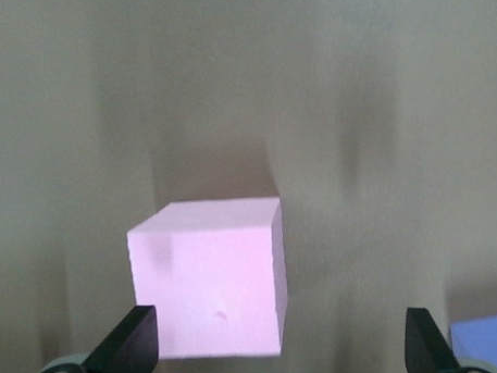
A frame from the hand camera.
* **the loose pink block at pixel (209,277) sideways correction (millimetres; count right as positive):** -32
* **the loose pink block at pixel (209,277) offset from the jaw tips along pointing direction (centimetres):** 2
